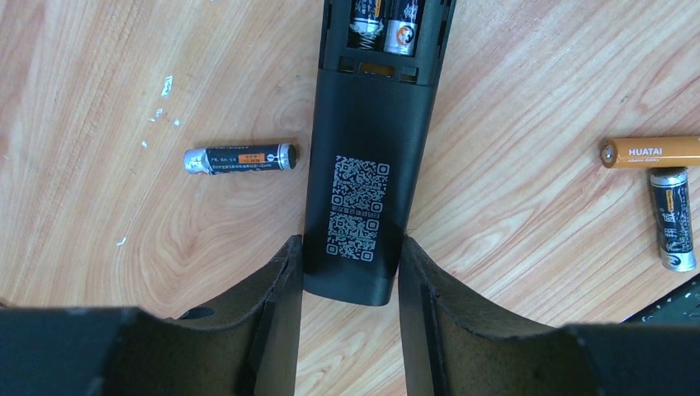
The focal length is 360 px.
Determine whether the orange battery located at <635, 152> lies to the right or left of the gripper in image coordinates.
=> right
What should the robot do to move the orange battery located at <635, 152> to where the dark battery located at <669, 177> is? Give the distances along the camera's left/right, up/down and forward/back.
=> 0.6 inches right / 0.3 inches down / 0.1 inches forward
